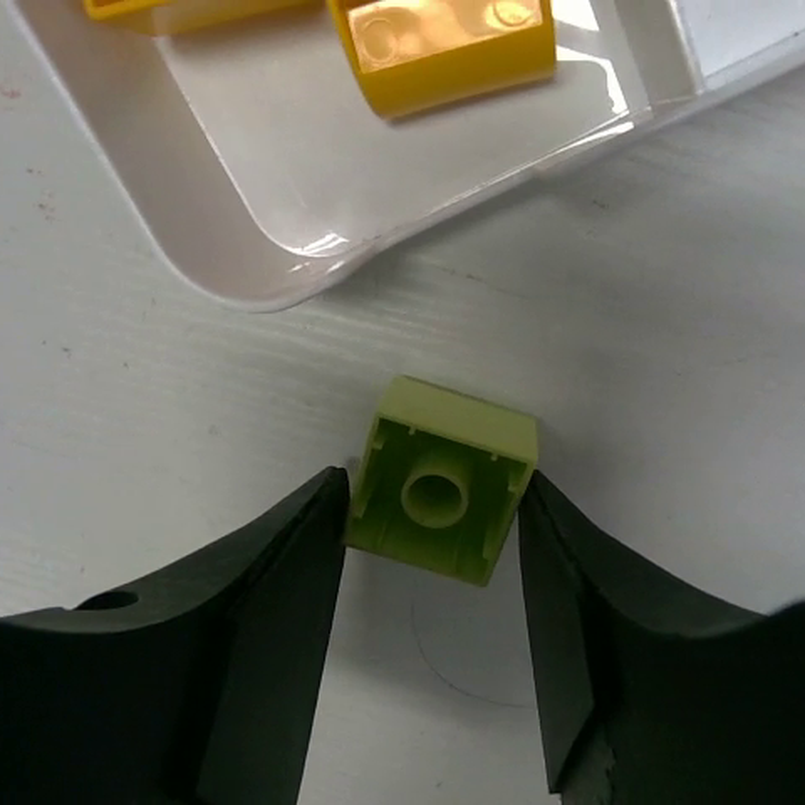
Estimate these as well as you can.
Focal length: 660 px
### Swinging the camera left or right would put the white tray near <242, 269> farther from the centre of view. Which is it?
right

### Facing the same way as the lens, would the white tray near <242, 269> be off to your right or left?
left

